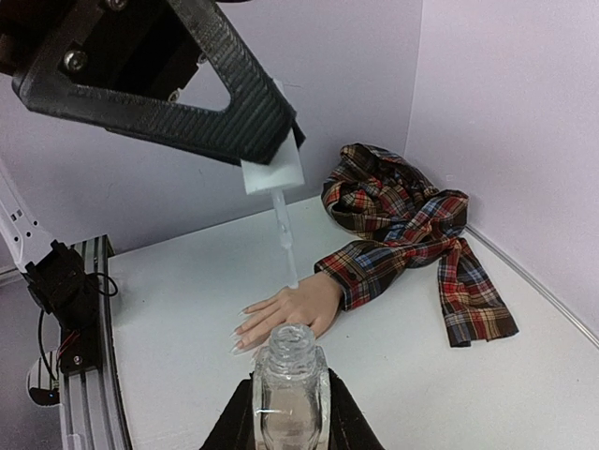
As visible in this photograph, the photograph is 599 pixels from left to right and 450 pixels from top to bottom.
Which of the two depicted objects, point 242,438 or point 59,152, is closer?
point 242,438

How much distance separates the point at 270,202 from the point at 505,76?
1.851 feet

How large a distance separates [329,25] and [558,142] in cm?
47.8

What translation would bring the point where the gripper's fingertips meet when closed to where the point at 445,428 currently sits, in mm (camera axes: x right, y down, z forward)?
(191, 205, 226)

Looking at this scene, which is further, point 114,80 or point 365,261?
point 365,261

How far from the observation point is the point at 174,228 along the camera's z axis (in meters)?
0.641

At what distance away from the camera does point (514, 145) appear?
512mm

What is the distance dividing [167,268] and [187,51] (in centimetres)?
50.3

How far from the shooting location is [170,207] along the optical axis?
2.005ft

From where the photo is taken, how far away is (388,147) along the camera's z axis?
0.786m

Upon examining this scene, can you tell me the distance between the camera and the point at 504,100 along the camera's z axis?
1.636 ft

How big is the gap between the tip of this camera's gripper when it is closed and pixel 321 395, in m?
0.019

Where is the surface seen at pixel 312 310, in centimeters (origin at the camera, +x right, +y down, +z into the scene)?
(2.7, 11.9, 44.2)

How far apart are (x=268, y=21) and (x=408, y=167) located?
0.398 meters

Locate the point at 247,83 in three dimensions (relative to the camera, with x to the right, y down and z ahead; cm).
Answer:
(-1.1, -3.6, 7.5)

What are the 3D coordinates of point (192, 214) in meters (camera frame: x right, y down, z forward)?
(-0.206, -0.023, 0.642)

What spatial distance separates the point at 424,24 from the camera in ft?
1.994

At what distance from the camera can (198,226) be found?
0.665m

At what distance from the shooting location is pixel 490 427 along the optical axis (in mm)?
310

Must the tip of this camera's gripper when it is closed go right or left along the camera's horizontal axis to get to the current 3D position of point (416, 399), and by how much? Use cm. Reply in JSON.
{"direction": "right", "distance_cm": 15.9}

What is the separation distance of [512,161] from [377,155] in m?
0.284

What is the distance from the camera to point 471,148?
61.3cm

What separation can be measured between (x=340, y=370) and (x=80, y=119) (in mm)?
413

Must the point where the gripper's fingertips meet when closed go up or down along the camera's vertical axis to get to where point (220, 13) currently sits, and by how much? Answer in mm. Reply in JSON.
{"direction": "up", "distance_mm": 108}

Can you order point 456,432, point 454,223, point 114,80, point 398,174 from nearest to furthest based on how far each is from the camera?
1. point 114,80
2. point 456,432
3. point 454,223
4. point 398,174

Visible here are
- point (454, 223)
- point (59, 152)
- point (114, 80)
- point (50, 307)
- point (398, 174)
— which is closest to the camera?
point (114, 80)
